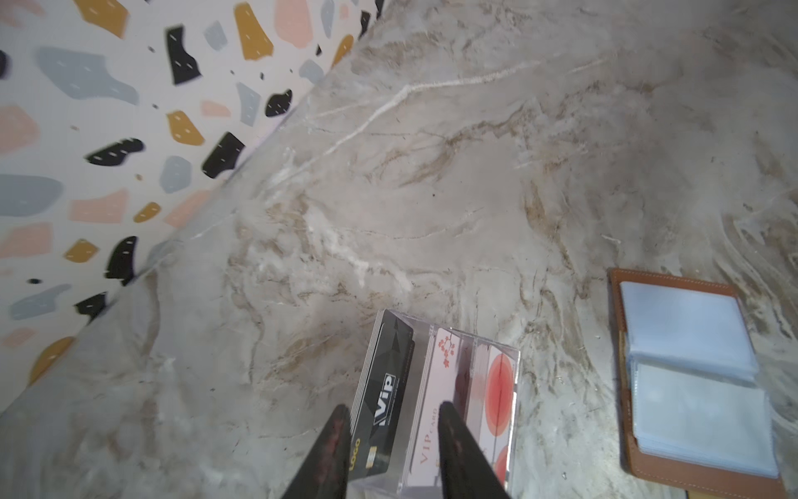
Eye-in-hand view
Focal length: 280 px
If a hook dragged the tan card holder at (677,473) horizontally until it reached the nearer side edge of the picture, would it move right or left? right
Which direction of camera yaw, right or left, would bring the tan card holder at (677,473) closer to the middle of the image? right
